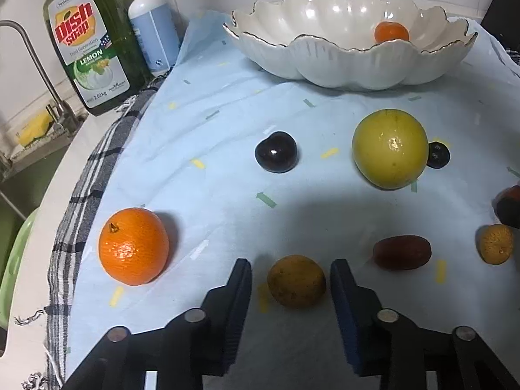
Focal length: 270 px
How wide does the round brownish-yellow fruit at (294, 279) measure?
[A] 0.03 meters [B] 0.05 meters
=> [A] 0.03 meters
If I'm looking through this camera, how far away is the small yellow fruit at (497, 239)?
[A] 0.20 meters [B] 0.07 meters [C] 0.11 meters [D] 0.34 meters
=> [C] 0.11 meters
